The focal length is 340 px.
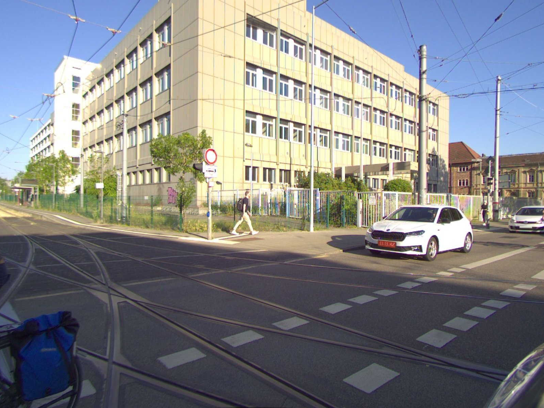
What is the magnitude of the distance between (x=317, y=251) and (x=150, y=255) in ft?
15.2

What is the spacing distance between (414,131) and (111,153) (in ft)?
160

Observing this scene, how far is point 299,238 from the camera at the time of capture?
41.1 feet

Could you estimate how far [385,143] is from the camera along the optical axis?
5211cm

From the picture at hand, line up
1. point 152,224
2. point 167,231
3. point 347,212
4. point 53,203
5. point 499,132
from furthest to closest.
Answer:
point 53,203, point 499,132, point 347,212, point 152,224, point 167,231

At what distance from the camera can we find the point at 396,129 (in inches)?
2107

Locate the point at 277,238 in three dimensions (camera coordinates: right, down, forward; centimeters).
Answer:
(18, 123, 1265)

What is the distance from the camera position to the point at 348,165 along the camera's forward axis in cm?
4070

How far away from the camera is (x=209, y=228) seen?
16.4 meters

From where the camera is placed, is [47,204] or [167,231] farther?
[47,204]

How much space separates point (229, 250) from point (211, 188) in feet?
68.3

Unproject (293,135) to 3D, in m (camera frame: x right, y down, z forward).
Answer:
(2.56, -7.87, 40.52)

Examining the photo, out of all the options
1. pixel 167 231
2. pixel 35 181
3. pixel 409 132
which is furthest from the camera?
pixel 409 132

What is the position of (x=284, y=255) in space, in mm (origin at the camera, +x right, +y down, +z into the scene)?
(316, 1334, 9085)

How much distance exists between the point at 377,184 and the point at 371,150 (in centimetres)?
501

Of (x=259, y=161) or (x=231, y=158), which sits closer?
(x=231, y=158)

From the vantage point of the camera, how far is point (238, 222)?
14.4 meters

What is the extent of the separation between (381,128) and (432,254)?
44880 mm

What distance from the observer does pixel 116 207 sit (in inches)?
894

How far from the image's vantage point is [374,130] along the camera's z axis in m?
48.9

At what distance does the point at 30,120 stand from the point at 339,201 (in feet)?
56.5

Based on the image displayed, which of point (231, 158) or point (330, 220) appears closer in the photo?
point (330, 220)

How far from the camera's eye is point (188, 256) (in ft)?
29.1
